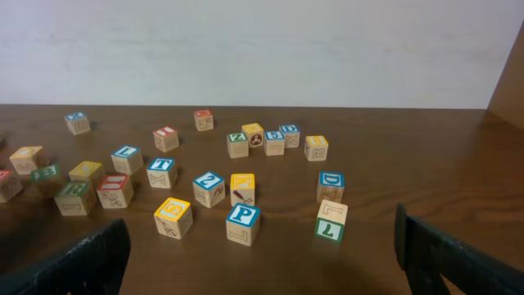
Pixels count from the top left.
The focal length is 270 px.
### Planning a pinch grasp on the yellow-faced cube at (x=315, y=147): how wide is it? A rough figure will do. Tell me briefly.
Maybe 4 cm.

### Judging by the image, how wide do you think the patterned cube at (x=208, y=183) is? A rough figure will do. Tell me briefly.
I'd say 4 cm.

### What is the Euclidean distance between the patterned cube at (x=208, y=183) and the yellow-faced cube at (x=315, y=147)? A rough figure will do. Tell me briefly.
Best guess: 19 cm.

